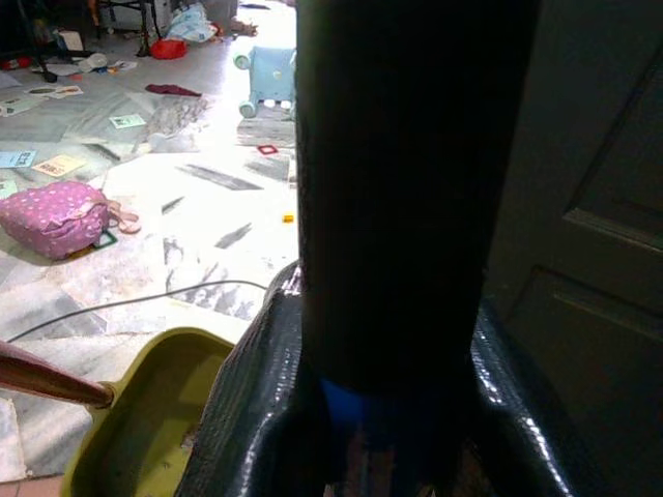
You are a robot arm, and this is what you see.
Query: Work out how far pixel (640, 349) is from the camera's viewpoint. (Unit: millimetres)
Result: 511 millimetres
Query: Where along the depth axis is pixel (125, 313), counting from the camera (millimetres)?
Result: 1067 millimetres
Query: What is the distance between the camera and pixel (594, 227) (millimetres)?
Result: 465 millimetres
Query: Can you measure pixel (41, 196) to pixel (594, 227) (millimetres)?
Result: 1334 millimetres
